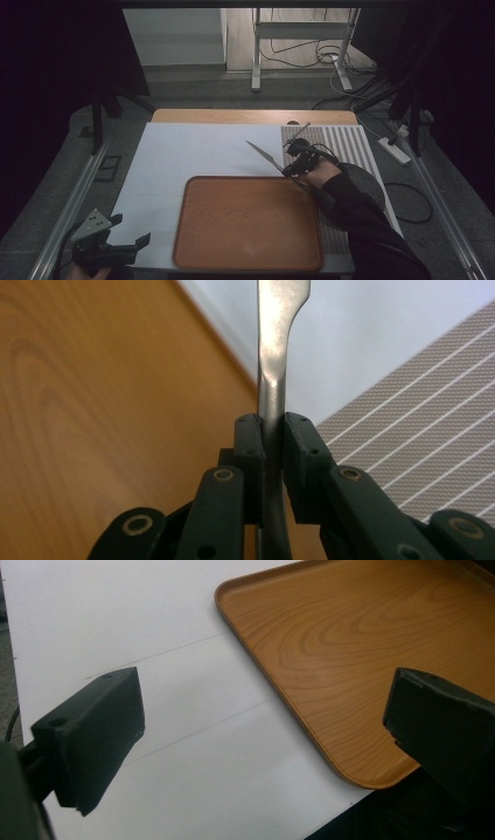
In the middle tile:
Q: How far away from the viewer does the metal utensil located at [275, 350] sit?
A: 0.090 m
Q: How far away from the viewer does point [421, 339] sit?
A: 0.154 m
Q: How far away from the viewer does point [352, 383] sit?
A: 0.156 m
